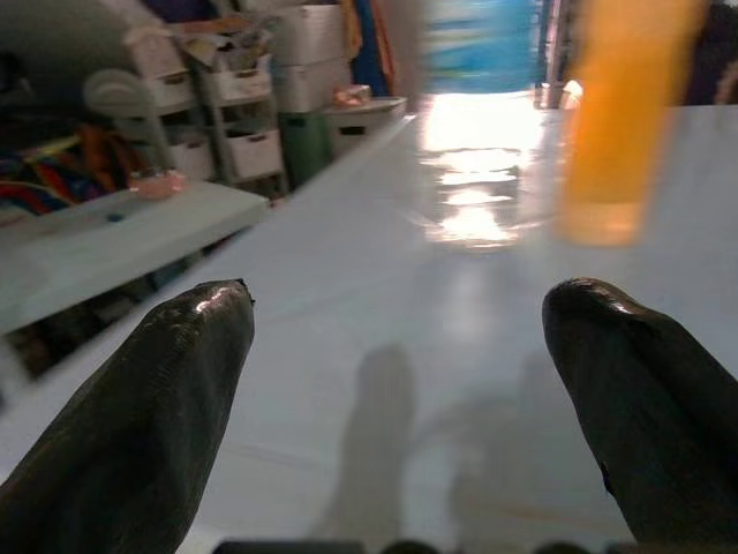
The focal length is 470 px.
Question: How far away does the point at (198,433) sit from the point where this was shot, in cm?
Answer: About 7.4 cm

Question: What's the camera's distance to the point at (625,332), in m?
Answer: About 0.074 m

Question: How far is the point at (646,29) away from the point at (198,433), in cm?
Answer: About 27.0 cm

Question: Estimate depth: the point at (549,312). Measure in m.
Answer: About 0.100 m

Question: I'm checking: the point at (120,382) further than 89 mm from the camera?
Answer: No

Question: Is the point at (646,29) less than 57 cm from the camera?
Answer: Yes

